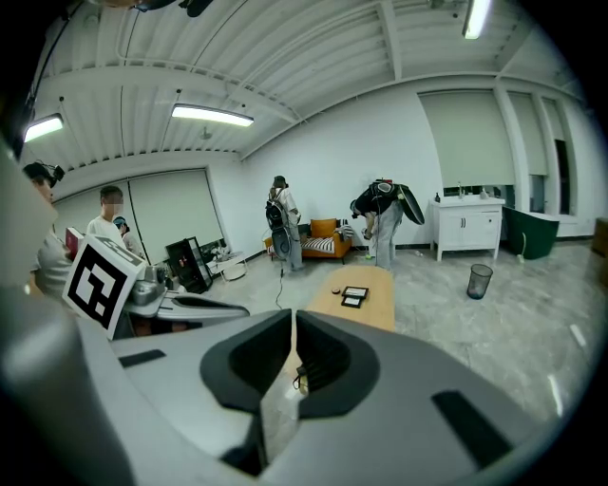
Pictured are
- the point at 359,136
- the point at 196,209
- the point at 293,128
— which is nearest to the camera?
the point at 359,136

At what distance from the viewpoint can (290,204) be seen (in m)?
1.940

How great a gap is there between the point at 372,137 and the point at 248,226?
3197 mm

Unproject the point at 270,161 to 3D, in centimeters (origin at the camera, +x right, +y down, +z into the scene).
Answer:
(-61.5, -178.8, 288.3)

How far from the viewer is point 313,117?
2096mm

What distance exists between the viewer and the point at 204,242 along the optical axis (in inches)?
110.67

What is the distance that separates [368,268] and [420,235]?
1572 mm

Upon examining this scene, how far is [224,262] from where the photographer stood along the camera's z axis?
261.1 cm

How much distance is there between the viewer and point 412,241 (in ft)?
6.345

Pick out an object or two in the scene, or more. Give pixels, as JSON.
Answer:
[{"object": "umbrella", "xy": [301, 378]}]

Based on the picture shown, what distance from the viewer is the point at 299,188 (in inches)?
106.91

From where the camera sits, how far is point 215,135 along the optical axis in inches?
82.31

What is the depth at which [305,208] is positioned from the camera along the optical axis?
2.791 metres

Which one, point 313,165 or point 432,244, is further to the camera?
point 313,165

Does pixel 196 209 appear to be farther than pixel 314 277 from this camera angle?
Yes

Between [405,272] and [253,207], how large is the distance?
3.481 meters

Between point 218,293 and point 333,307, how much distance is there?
206.4 cm

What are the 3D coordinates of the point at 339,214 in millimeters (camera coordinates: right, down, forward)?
(732, -501, 2471)
